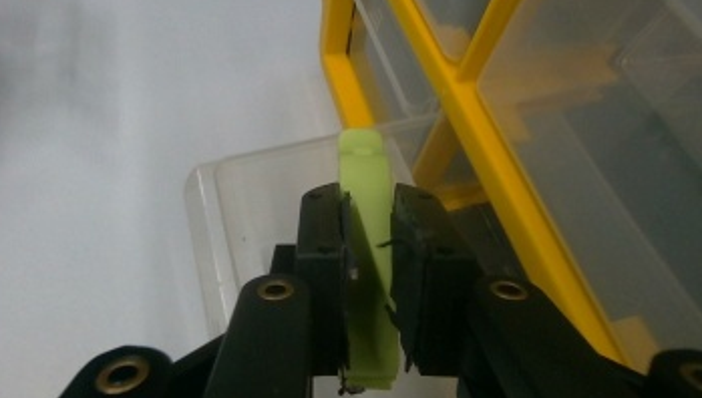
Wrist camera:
the spot at (463, 298) distance from viewpoint (cm) ... 7.6
3D dist the spot at (437, 59) to the spot at (93, 177) (cm) ... 20.9
nearest to cam (the spot at (403, 300)|the spot at (119, 232)) ... spot at (403, 300)
the spot at (383, 336) depth (from camera) (cm) ... 8.3
camera range to the spot at (692, 284) (cm) ... 9.7
greater camera distance (the spot at (437, 59), the spot at (93, 177)) ... spot at (93, 177)
3D dist the spot at (463, 298) to the spot at (383, 336) (cm) ... 1.8
